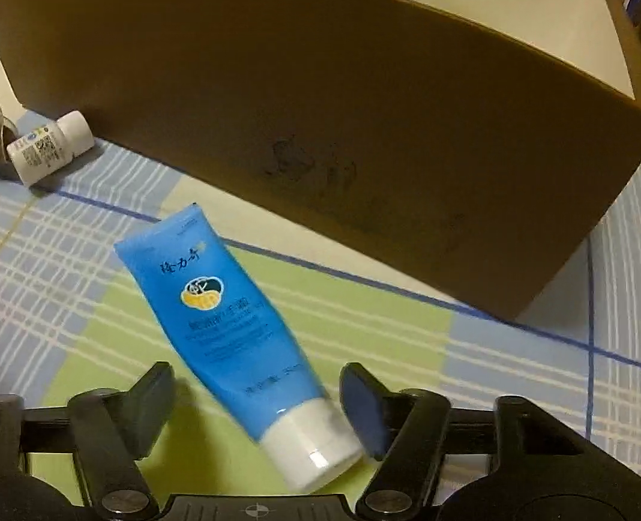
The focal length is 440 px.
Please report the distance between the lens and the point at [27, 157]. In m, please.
About 0.212 m.
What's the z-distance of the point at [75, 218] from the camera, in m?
Somewhere near 0.220 m.
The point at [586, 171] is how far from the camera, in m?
0.125 m or so.
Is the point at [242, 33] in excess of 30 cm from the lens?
no
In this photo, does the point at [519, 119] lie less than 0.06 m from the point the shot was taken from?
no
